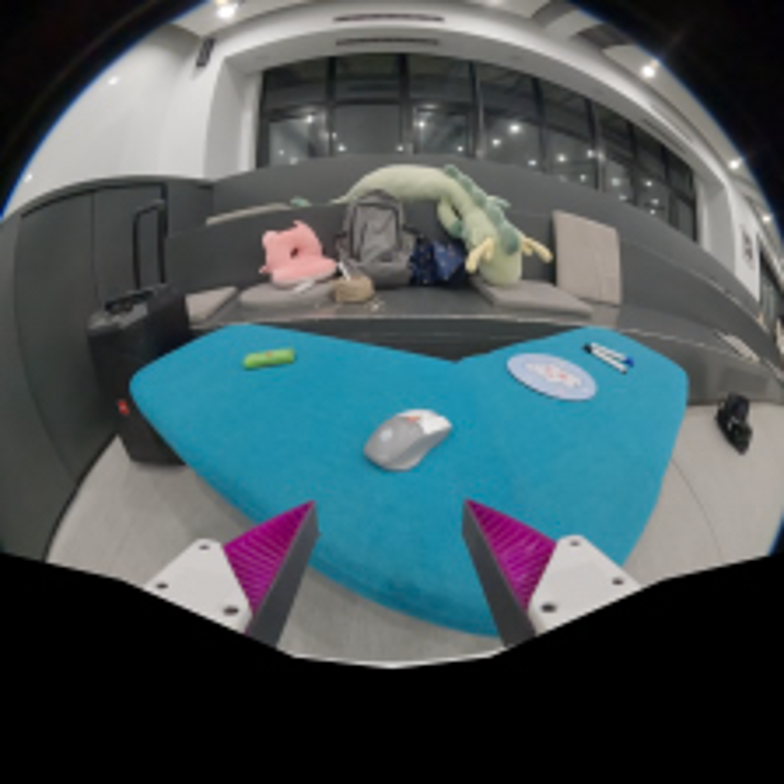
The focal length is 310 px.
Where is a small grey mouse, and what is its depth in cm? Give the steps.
Pixel: (404, 439)
Opposite edges: (392, 421), (422, 455)
Apparent span = √((422 − 392)² + (455 − 421)²) = 45 px
Actual span ≈ 5.7 cm
Distance = focal length × actual span ÷ apparent span = 310 × 5.7 ÷ 45 = 39.3 cm
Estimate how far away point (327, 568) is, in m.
0.273
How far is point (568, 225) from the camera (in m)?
1.220
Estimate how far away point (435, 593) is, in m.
0.228
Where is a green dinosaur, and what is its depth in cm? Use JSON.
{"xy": [495, 250], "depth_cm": 106.6}
